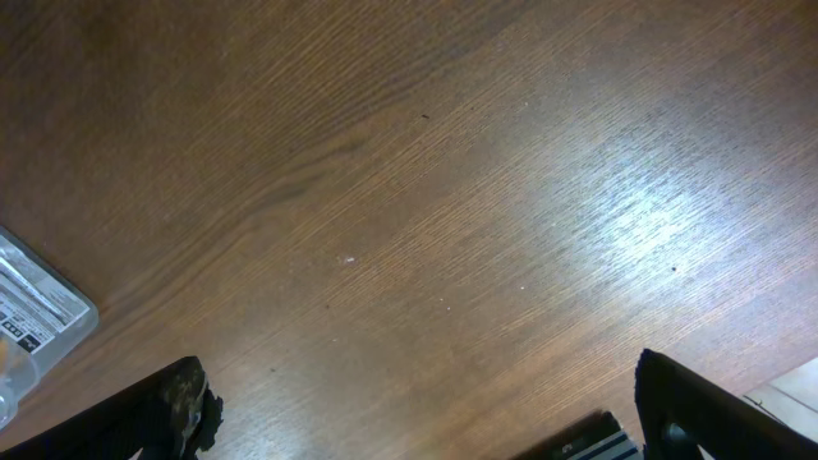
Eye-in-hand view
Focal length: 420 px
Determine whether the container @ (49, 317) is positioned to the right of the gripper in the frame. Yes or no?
No.
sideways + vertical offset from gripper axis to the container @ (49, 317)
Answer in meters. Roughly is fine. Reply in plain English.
The alignment correction needed for the container @ (49, 317) in gripper coordinates is 0.24 meters left and 0.10 meters down.
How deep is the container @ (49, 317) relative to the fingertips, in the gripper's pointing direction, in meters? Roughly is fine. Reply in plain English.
Moving straight along its axis, the tool tip reaches the level of the container @ (49, 317) after 0.15 meters.
